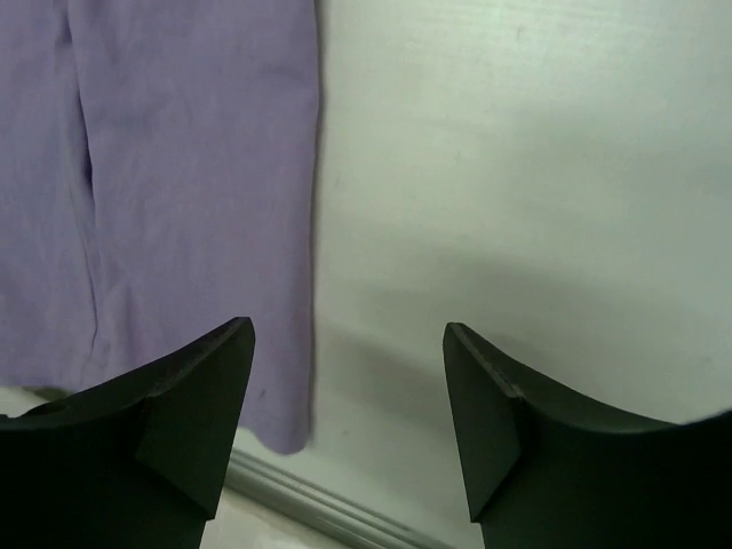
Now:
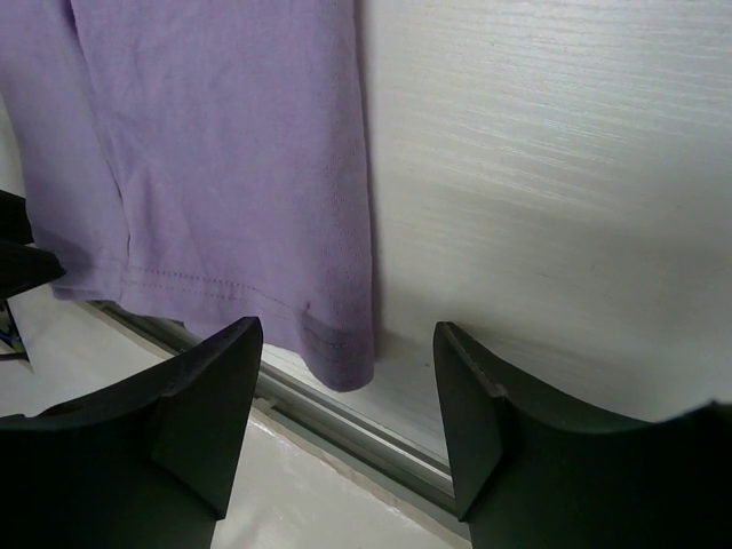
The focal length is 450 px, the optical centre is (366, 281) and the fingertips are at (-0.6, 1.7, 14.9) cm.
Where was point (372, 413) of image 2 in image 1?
[305, 476]
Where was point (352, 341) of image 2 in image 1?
[294, 420]
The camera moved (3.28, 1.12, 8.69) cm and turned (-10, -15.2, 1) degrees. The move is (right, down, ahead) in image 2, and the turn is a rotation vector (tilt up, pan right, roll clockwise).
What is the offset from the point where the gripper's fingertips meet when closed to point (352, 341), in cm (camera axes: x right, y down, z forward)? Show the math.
Match in image 1: (294, 420)
Lens distortion: small
Corrected for the turn = (294, 420) rotated by (10, 15.2, -1) degrees = (417, 337)
Shift in x = 417 - 352 = 65 px
Pixels from centre = 417 - 366 = 51 px
Depth = (focal length × move right - pixels from centre × move ahead) / shift = (450 × 3.28 - 51 × 8.69) / 65 = (1476 - 443.19) / 65 = 1032.81 / 65 = 15.9 cm
Right of the camera = (x - centre x) × depth / focal length = (352 - 366) × 15.9 / 450 = -0.5 cm
Down from the camera = (y - centre y) × depth / focal length = (341 - 281) × 15.9 / 450 = 2.1 cm
Offset = (right, down, depth) - fingertips = (-0.5, 2.1, 15.9) - (-0.6, 1.7, 14.9) = (0.1, 0.4, 1.0) cm
Would closing now pinch that exact spot? maybe
